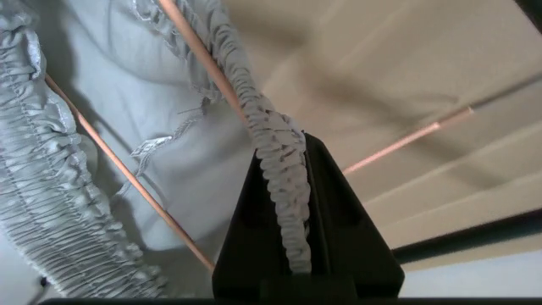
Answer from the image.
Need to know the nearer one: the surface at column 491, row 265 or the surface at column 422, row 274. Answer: surface at column 491, row 265
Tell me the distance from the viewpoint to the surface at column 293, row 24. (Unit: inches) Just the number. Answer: 14.0
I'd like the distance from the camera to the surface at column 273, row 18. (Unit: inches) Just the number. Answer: 13.7
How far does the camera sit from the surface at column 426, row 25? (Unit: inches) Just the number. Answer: 13.9
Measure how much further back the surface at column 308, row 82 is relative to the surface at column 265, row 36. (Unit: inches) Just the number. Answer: 2.7
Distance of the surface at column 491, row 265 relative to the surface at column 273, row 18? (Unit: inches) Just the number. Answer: 40.3
